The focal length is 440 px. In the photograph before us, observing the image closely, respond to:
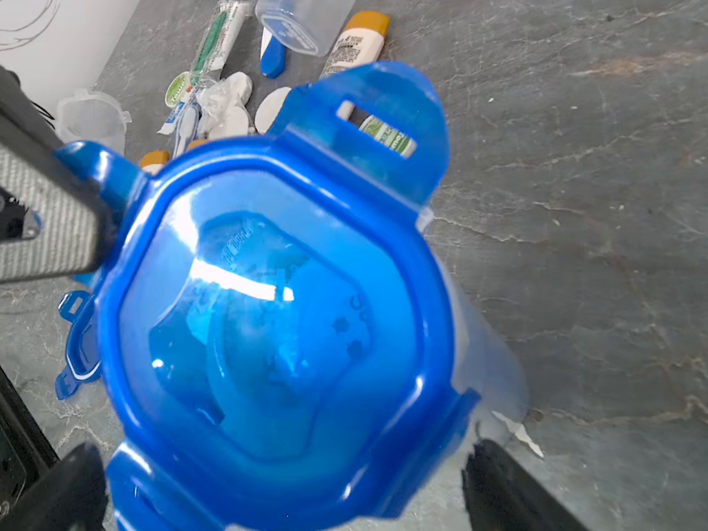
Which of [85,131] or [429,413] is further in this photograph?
[85,131]

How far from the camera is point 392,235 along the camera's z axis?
0.087 metres

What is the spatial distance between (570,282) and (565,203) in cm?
4.0

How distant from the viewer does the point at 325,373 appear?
0.303 ft

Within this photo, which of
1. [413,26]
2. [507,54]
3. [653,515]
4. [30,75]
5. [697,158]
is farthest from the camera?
[30,75]

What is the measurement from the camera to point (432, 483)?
0.235 metres

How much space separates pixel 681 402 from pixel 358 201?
0.609 feet

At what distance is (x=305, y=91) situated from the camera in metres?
0.091

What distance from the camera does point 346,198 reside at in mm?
86

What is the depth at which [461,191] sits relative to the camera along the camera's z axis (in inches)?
10.89

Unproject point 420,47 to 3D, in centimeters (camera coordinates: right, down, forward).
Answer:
(4.9, -15.6, 32.7)

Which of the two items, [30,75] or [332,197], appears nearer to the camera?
[332,197]

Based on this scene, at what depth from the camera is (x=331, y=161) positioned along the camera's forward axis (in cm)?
8.9

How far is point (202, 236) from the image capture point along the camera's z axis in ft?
0.294

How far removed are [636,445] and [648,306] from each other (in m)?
0.055

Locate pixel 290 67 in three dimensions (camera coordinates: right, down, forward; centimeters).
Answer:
(-6.1, -17.6, 39.3)

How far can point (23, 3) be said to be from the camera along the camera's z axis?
1.869 feet

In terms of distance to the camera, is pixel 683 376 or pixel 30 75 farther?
pixel 30 75

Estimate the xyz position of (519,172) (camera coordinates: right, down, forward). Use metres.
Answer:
(0.093, -0.051, 0.263)

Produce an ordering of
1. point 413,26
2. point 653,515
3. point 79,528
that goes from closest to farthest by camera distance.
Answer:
point 79,528 → point 653,515 → point 413,26

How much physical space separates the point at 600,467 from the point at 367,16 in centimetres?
30.3

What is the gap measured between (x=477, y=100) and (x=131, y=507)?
278 millimetres

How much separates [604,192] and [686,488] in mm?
122
